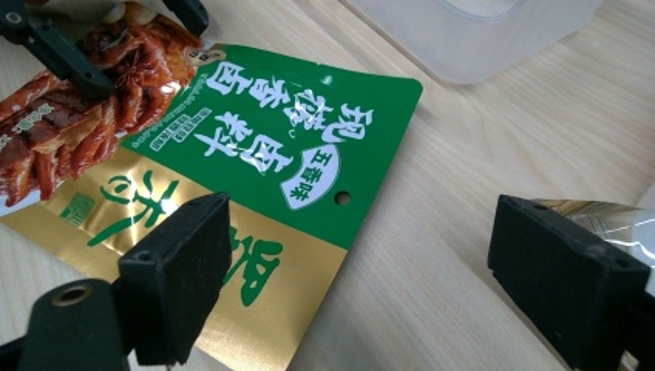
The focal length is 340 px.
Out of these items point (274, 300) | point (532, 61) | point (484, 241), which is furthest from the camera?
point (532, 61)

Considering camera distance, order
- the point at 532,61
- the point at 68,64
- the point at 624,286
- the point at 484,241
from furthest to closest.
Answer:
the point at 532,61
the point at 68,64
the point at 484,241
the point at 624,286

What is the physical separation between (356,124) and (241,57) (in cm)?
9.0

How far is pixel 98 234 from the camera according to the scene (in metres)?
0.15

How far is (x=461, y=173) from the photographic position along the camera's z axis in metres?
0.18

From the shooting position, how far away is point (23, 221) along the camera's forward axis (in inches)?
6.25

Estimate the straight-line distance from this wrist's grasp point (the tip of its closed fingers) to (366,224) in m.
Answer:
0.05

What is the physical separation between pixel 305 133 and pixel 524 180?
117 millimetres

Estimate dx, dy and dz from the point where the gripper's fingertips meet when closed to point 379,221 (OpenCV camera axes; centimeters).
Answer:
(1.6, 1.1, 5.0)

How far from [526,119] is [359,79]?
0.329ft

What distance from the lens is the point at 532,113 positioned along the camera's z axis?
197 mm

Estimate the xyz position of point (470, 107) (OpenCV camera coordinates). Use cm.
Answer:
(8.6, -4.7, 20.1)

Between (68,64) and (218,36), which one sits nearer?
(68,64)

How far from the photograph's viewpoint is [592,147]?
18.3 centimetres

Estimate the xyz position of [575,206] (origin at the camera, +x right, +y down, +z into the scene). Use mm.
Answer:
(98, 8, 131)

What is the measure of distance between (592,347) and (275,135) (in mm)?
151

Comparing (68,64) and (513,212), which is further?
(68,64)

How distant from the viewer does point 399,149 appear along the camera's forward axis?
185 millimetres

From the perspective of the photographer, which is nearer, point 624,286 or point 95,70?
point 624,286

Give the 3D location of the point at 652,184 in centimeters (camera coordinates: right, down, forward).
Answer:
(15.9, 0.0, 16.3)

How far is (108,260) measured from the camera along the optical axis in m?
0.15

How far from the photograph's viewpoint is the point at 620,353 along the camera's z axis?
0.07 m

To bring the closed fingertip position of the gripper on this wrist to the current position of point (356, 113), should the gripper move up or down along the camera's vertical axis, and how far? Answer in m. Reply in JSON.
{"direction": "up", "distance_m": 0.046}

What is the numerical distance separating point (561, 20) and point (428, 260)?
0.583ft

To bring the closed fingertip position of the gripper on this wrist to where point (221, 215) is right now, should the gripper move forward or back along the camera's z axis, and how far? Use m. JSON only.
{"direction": "back", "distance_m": 0.025}

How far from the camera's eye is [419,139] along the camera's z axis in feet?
0.62
